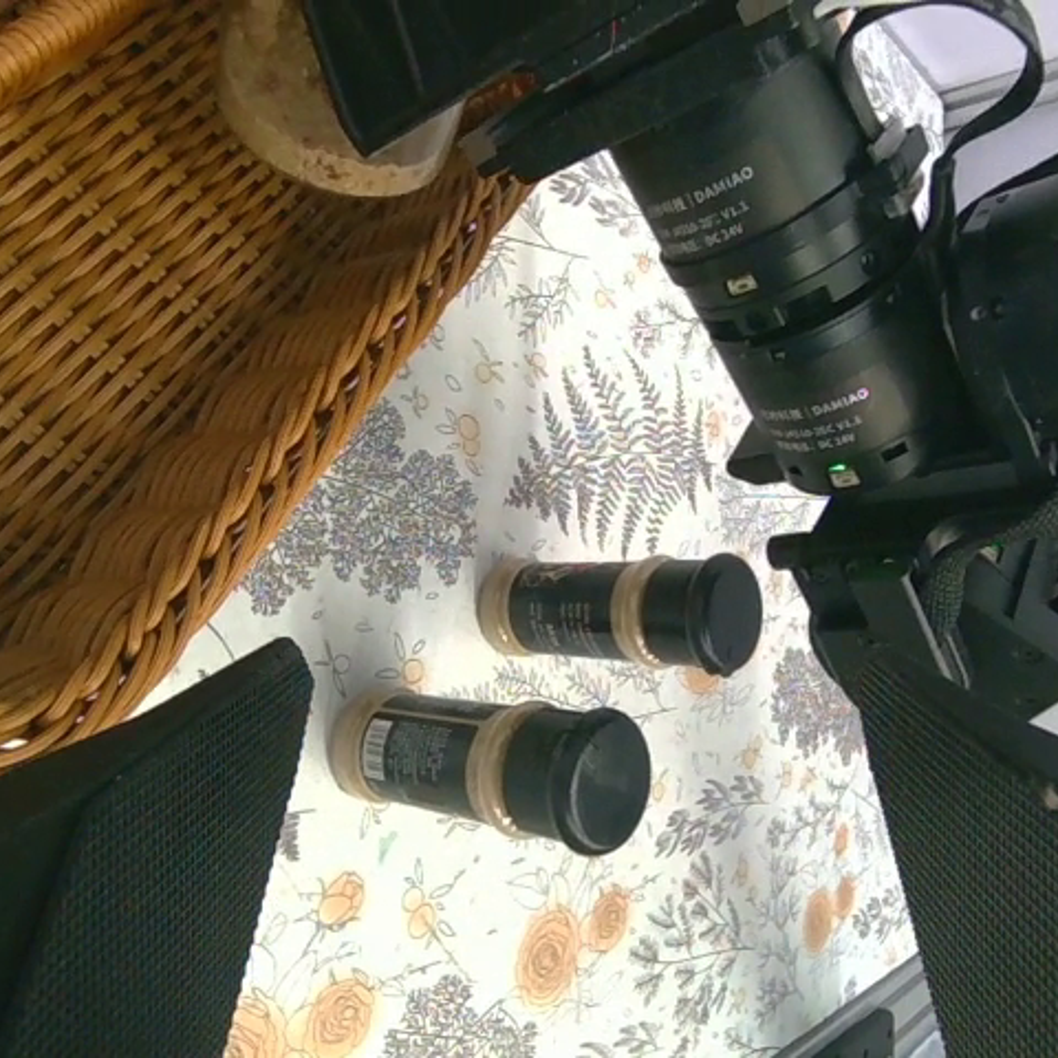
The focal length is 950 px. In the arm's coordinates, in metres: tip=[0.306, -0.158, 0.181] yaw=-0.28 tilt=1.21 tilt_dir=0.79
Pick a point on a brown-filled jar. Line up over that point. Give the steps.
Brown-filled jar: at (538, 770)
Spot straight below the gripper: (96, 640)
Offset right in the picture ≈ 0.078 m
Offset up in the picture ≈ -0.034 m
Picture right, in the arm's axes = (cos(yaw), sin(yaw)) = (cos(-0.28), sin(-0.28)) = (0.961, -0.276)
Picture up, in the arm's axes = (-sin(yaw), cos(yaw)) = (0.276, 0.961)
Move = offset right · picture right + offset up · picture up = 0.078 · (0.961, -0.276) + (-0.034) · (0.276, 0.961) = (0.066, -0.054) m
New position = tip + move = (0.306, -0.158) + (0.066, -0.054) = (0.372, -0.212) m
Length of the move = √(0.066² + (-0.054)²) = 0.085 m
Lined up before the move (within 0.02 m)? 0.085 ≥ 0.02, so no
